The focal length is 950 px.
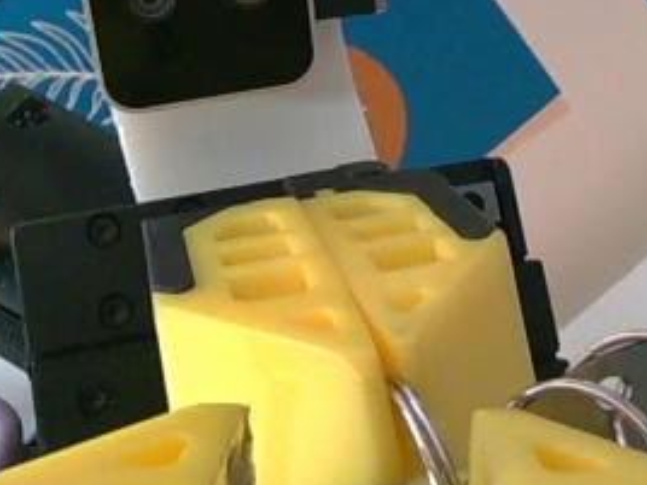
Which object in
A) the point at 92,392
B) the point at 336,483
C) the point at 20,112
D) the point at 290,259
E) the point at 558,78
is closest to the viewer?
the point at 336,483

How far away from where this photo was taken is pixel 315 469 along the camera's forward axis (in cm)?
11.1

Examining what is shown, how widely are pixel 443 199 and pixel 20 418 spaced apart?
0.21 metres

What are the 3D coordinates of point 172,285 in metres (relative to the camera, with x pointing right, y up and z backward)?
(-0.020, -0.006, -0.131)

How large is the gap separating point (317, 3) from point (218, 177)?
0.04 m

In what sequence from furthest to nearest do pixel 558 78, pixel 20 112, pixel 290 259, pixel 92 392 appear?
pixel 558 78, pixel 20 112, pixel 92 392, pixel 290 259

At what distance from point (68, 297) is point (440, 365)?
8.7 centimetres

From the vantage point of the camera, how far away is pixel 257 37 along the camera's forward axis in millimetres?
181

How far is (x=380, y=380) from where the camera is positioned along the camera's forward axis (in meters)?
0.11

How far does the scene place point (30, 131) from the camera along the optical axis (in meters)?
0.25

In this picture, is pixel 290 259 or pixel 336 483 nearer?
pixel 336 483

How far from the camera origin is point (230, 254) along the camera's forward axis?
14.4 centimetres

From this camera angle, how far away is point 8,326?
0.27m

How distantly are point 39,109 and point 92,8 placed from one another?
0.09m

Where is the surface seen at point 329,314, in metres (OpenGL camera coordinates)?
(0.001, -0.009, -0.120)

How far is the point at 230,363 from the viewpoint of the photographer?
11.8cm

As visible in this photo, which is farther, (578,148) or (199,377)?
(578,148)

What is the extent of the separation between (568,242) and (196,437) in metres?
0.77

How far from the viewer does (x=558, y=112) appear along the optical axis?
0.79m

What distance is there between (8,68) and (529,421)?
678mm

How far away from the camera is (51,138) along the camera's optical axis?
25.5 centimetres

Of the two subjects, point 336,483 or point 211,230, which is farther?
point 211,230

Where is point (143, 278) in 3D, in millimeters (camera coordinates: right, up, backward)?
(-33, -6, -178)
